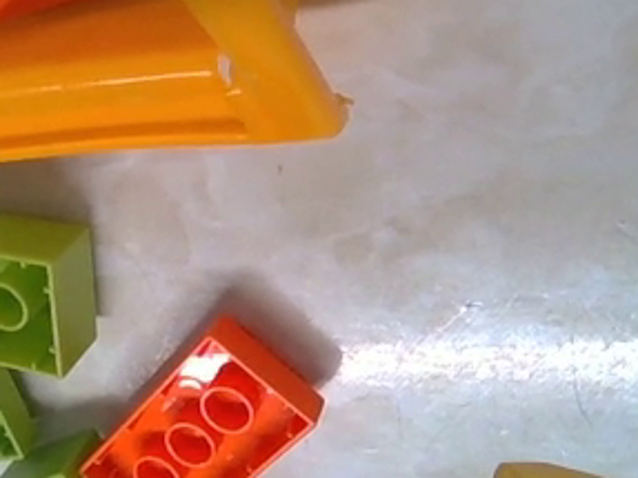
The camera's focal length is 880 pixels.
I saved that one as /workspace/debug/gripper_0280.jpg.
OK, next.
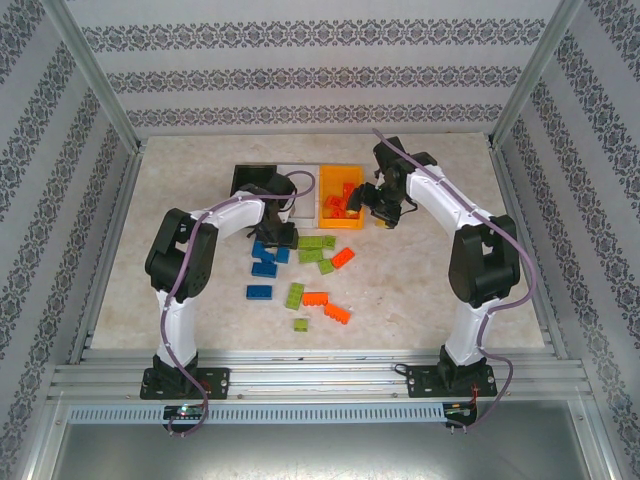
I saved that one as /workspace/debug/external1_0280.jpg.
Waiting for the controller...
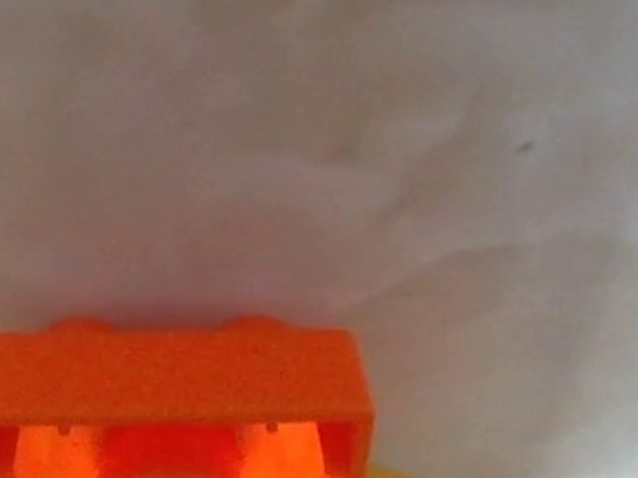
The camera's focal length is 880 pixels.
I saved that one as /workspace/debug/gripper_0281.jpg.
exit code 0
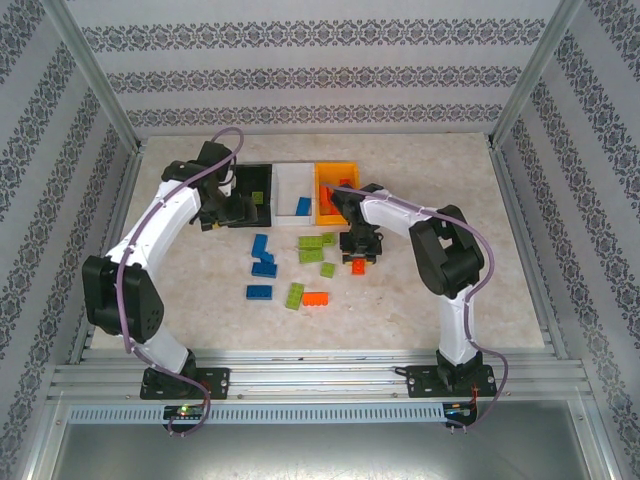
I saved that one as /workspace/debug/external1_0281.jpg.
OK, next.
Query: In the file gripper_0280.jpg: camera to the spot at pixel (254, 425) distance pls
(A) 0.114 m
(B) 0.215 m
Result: (B) 0.215 m
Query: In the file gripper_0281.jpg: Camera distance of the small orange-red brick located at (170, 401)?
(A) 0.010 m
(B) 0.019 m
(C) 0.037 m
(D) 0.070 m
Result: (D) 0.070 m
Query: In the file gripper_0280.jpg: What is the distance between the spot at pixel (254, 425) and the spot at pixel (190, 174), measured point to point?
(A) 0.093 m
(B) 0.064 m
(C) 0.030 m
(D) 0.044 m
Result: (B) 0.064 m
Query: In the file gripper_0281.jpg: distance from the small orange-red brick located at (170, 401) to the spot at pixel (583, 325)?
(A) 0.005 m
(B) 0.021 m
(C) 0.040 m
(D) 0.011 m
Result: (C) 0.040 m
